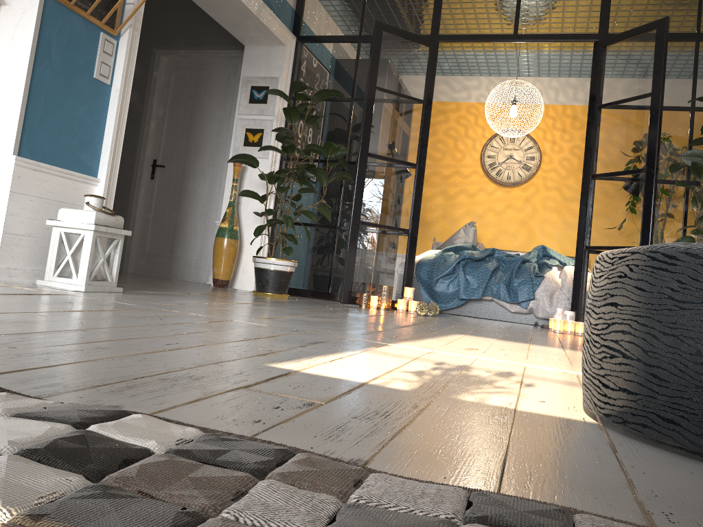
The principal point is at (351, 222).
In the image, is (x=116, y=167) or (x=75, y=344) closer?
(x=75, y=344)

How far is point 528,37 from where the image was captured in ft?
16.4

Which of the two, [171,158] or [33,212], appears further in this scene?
[171,158]

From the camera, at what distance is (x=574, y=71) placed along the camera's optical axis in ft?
23.7

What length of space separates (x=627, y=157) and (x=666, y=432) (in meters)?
3.87

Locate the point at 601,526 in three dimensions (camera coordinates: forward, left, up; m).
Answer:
(0.55, -0.23, -0.28)

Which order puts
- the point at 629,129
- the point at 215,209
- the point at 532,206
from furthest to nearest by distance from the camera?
1. the point at 532,206
2. the point at 215,209
3. the point at 629,129

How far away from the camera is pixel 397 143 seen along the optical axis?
16.5ft

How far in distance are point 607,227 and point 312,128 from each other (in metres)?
2.62

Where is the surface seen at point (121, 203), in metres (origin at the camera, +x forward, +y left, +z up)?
(6.11, 2.31, 0.19)

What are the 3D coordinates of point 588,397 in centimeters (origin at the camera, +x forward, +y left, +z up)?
(118, -46, -34)

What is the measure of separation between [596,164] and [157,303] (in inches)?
137

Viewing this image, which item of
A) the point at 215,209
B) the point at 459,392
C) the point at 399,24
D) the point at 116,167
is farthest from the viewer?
the point at 215,209

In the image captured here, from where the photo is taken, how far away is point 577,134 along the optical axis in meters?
7.36

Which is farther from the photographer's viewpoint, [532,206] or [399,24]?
[532,206]

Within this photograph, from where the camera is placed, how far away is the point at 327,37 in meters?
5.55

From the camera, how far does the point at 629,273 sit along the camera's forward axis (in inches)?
42.5

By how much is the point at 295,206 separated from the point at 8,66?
2399 mm

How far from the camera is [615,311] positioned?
109cm

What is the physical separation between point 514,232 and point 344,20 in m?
3.42

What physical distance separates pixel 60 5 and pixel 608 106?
3796 millimetres

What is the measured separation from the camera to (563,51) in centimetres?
672

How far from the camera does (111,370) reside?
1.10m
